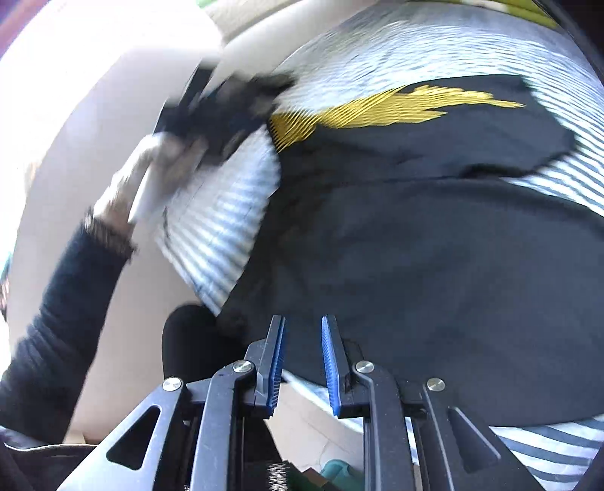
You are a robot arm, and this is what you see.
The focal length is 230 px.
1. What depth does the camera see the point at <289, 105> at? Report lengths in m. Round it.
0.45
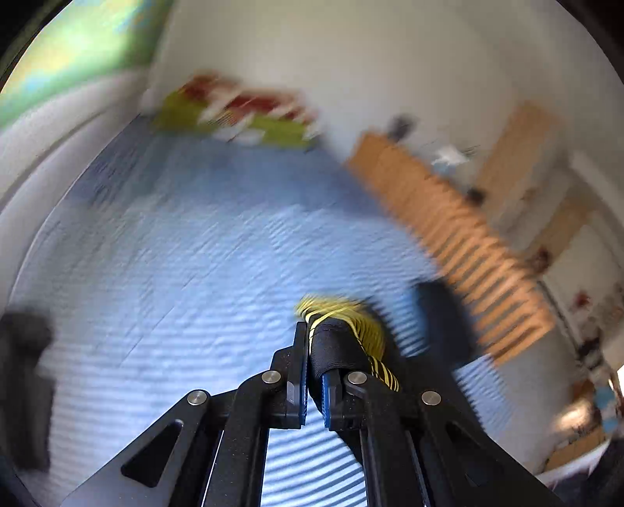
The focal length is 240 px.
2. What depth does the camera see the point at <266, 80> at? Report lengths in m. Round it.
1.19
